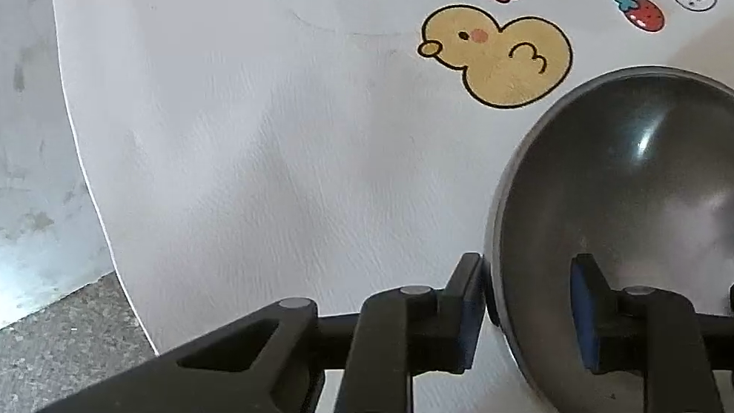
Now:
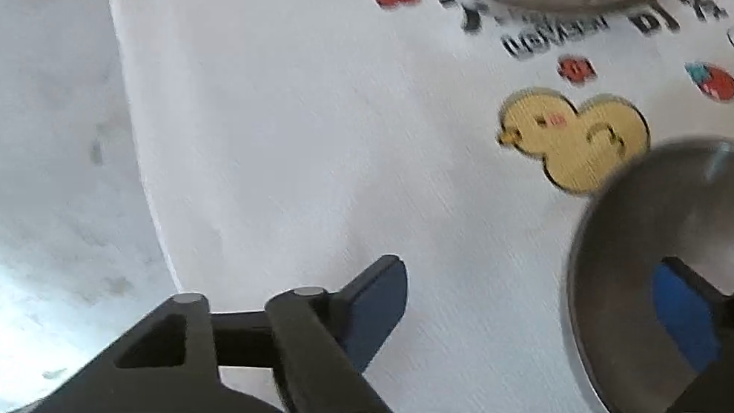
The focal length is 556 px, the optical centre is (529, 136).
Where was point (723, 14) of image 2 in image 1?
out of view
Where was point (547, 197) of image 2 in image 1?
[465, 108]
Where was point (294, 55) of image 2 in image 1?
out of view
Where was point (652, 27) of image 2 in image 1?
out of view
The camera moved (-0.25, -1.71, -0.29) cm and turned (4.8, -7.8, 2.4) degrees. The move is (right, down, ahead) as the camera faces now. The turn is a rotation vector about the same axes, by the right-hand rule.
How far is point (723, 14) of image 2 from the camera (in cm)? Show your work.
In image 1: out of view, so can't triangulate
Depth by eye ≈ 33.1 cm
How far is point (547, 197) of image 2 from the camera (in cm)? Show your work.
In image 1: (465, 108)
Lens distortion: small
Corrected for the turn = (465, 108) rotated by (-4.8, 7.8, -2.4) degrees = (541, 156)
Disparity in y = 156 − 197 = -41 px
Pixels from centre = 156 − 136 = 20 px
Depth = (focal length × move down − pixels from centre × move ahead) / disparity = (556 × (-1.71) − 20 × (-0.29)) / (-41) = (-950.76 − (-5.8)) / (-41) = -944.96 / (-41) = 23.0 cm
